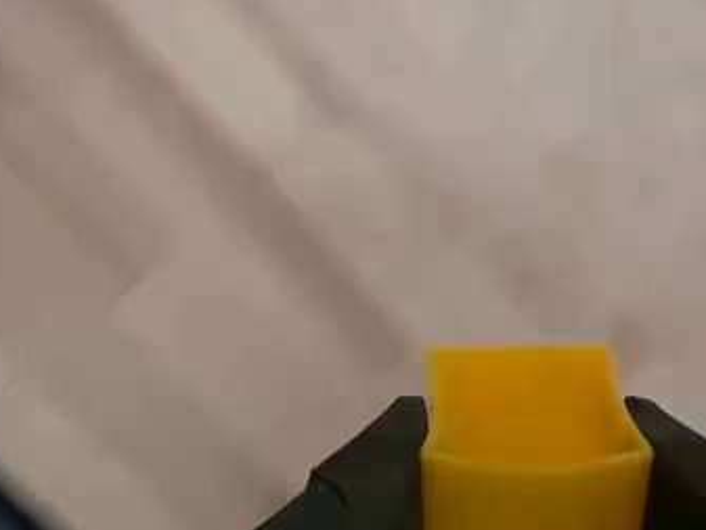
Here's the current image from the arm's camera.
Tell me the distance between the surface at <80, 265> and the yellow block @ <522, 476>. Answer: roughly 0.272 meters
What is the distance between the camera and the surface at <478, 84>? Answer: Estimated at 0.281 meters.
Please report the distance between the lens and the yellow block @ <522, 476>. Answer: That's 0.077 meters.
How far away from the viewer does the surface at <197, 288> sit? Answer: Its depth is about 0.307 meters.
